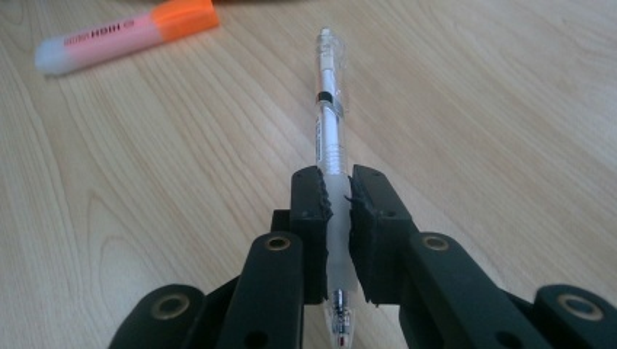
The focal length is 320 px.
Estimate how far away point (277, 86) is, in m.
0.188
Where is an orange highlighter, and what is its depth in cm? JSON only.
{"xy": [122, 35], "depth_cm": 20.4}
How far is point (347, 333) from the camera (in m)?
0.085
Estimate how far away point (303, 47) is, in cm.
20.1
